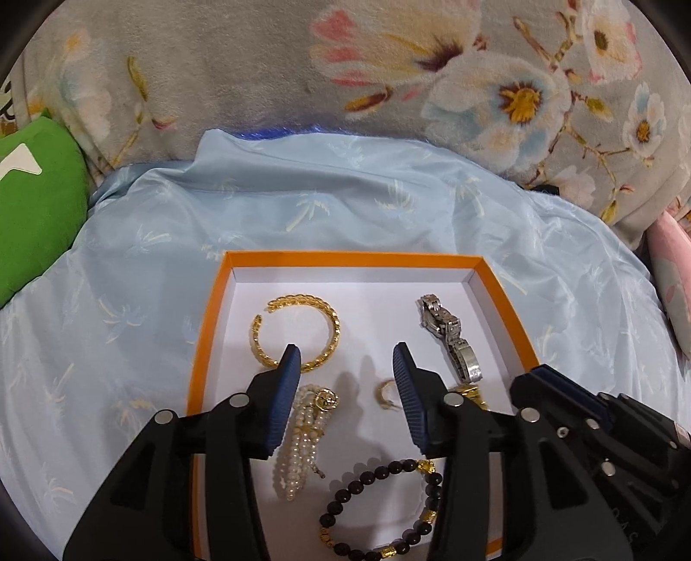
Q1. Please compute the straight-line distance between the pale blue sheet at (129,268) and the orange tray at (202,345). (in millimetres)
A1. 136 millimetres

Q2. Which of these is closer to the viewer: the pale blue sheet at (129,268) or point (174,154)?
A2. the pale blue sheet at (129,268)

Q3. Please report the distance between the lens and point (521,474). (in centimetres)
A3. 4.5 centimetres

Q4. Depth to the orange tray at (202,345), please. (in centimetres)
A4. 12.9 centimetres

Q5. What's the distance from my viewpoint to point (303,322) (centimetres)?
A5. 17.8 centimetres

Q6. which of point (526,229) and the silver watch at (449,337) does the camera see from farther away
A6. point (526,229)

